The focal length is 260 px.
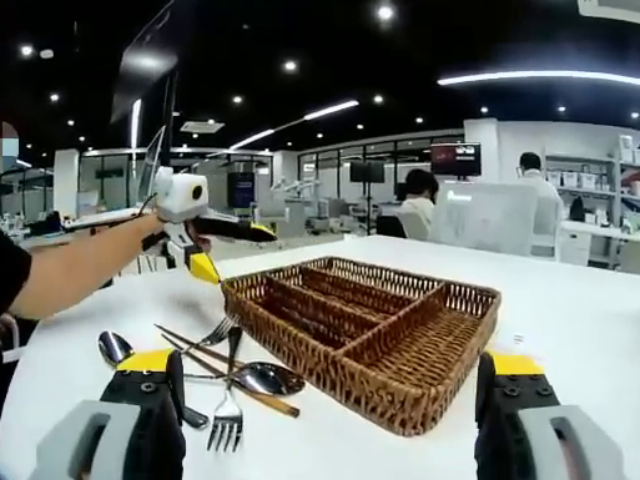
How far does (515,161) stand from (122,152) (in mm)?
8040

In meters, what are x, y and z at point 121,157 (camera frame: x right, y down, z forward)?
(-4.382, -1.783, 4.394)

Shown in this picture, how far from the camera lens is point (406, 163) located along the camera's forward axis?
530.1cm

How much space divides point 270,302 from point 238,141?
595.9 centimetres

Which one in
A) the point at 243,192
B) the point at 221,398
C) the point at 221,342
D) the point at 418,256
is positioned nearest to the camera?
the point at 221,398

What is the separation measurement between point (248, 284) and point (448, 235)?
0.878 m

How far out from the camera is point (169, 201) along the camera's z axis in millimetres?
331

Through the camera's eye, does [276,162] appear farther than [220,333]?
Yes

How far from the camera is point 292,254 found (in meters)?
0.779

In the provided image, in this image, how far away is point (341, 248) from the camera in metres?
0.874

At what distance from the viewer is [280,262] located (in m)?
0.695

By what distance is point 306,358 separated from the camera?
0.239 meters

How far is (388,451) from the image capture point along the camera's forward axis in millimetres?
154

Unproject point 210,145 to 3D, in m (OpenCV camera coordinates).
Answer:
(-2.558, -2.189, 5.478)

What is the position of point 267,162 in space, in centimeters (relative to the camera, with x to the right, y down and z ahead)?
(-117.4, -172.5, 564.6)

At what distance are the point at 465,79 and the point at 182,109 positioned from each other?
488.8 centimetres

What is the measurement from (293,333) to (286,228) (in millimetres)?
4333

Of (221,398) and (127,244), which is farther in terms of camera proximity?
(127,244)

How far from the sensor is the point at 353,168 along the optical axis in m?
4.120

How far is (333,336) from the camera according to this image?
322 millimetres

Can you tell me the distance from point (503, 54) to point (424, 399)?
3.734 metres

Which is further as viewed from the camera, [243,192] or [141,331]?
[243,192]

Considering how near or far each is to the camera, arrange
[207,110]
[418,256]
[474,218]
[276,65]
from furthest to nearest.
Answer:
[207,110] > [276,65] > [474,218] > [418,256]
